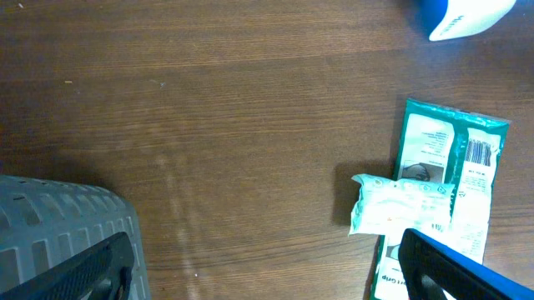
Q1. Tell me how far into the scene the green Knorr packet sits, measured from the camera. In metres, please. No need to be exact.
A1. 0.36 m.

Q2. How much reach is still needed along the approach axis to get level with the white barcode scanner? In metres, please. No need to be exact.
A2. 0.31 m.

Q3. Lateral offset direction of the green Knorr packet relative to the TCP: left or right?
A3. Right.

Q4. What's the sideways correction so the jaws line up with the white barcode scanner? In metres, please. No need to be exact.
A4. 0.24 m right.

